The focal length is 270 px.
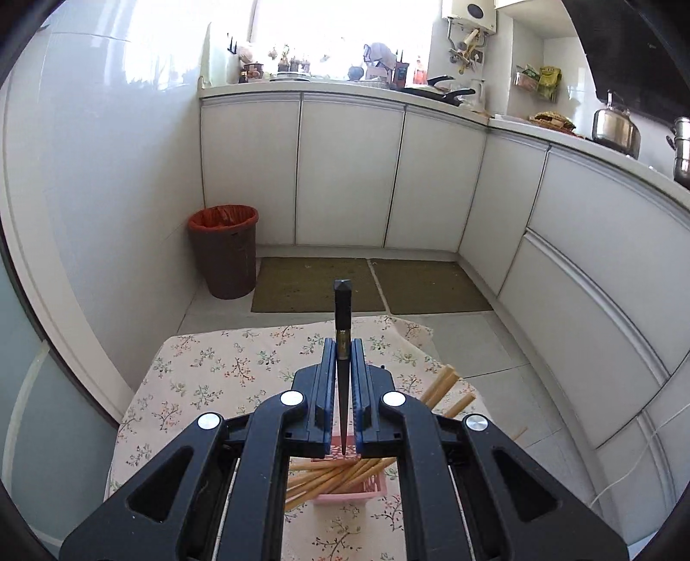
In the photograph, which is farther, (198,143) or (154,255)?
(198,143)

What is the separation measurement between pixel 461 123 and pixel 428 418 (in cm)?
119.7

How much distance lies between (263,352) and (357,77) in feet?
5.088

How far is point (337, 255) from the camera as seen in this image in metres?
1.254

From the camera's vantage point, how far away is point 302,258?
123.7 cm

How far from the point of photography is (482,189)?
40.84 inches

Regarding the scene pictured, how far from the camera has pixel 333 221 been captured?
3.707 feet

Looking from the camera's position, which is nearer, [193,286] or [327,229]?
[193,286]

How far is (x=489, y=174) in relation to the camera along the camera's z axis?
977 mm

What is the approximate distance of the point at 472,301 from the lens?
109.0 centimetres

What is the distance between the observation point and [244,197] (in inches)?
39.69

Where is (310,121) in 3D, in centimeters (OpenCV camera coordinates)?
(-12.9, -60.3, 86.7)

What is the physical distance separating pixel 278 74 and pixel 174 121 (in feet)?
2.709

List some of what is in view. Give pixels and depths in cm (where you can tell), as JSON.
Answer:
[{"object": "white cabinets", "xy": [345, 172], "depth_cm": 100.5}, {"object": "basket", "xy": [345, 496], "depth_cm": 19.1}, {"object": "single black chopstick", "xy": [342, 319]}]

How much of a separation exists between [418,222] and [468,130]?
1.631 feet

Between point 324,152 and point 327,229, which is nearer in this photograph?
point 324,152

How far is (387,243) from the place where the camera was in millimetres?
1230

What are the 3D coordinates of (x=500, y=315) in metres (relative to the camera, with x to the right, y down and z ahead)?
(0.666, 0.143, 1.001)
